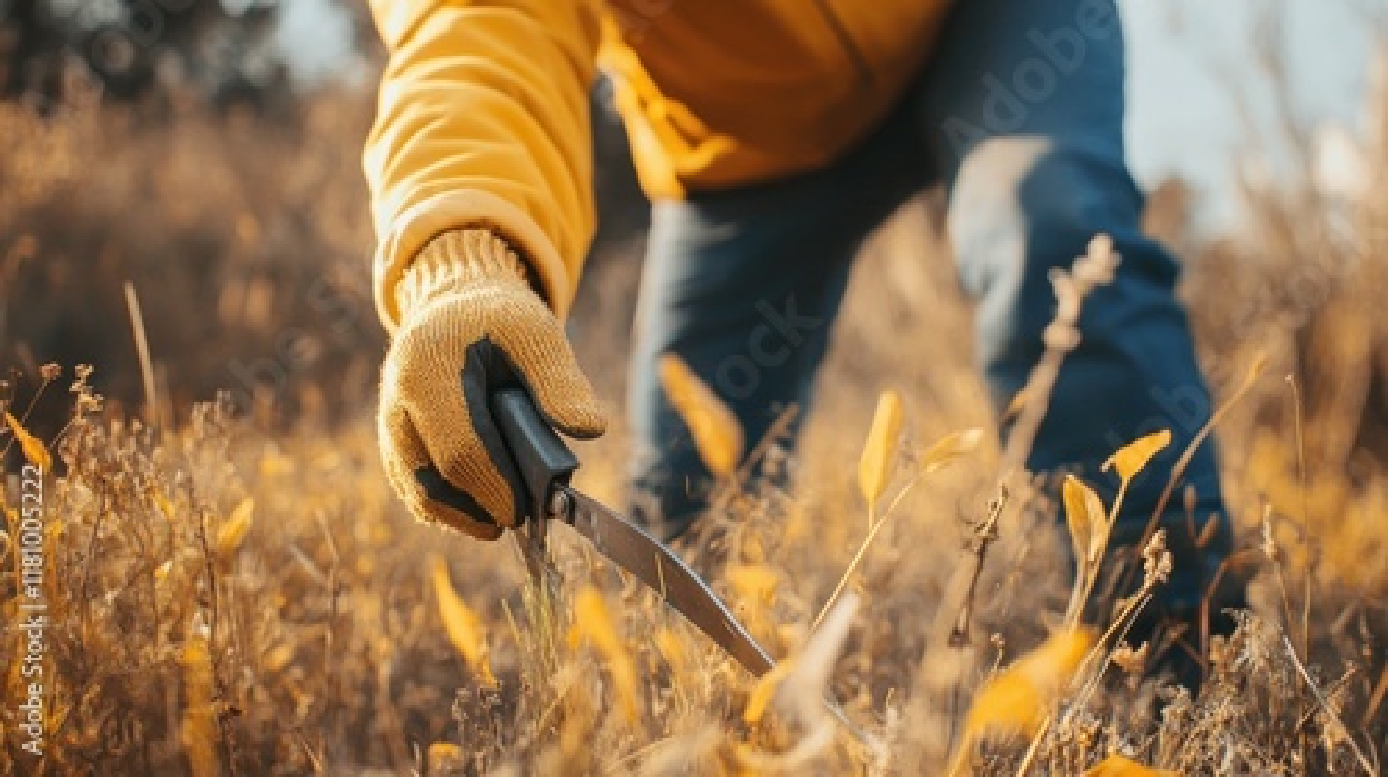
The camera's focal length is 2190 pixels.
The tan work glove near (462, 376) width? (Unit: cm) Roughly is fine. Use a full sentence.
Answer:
The width of the tan work glove near (462, 376) is 12 centimetres.
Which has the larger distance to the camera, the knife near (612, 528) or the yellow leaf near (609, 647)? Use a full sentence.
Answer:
Of the knife near (612, 528) and the yellow leaf near (609, 647), the more distant from the viewpoint is the knife.
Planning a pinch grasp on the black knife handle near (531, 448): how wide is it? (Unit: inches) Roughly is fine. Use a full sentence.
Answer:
In reality, the black knife handle near (531, 448) is 1 inch wide.
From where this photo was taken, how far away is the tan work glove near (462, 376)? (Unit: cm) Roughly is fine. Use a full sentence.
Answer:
The camera is separated from the tan work glove near (462, 376) by 121 centimetres.
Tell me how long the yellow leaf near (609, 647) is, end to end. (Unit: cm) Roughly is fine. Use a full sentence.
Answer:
Along its longest axis, the yellow leaf near (609, 647) measures 6 centimetres.
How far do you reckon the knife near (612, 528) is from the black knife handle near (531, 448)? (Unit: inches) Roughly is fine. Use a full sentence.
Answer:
From the knife near (612, 528) to the black knife handle near (531, 448) it is 3 inches.
